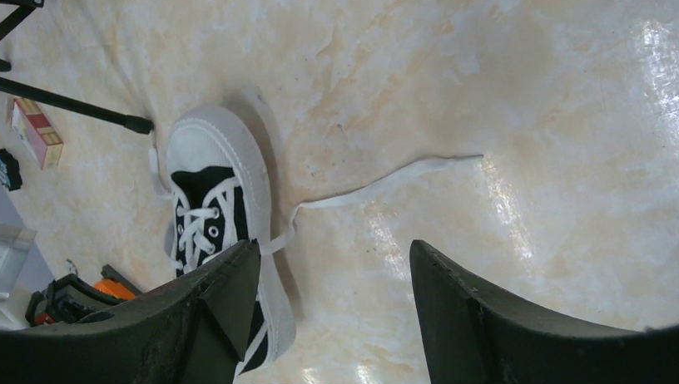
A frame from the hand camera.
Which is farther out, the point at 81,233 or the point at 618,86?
point at 81,233
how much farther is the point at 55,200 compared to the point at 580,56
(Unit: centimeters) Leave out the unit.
42.7
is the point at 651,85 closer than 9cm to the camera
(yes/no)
No
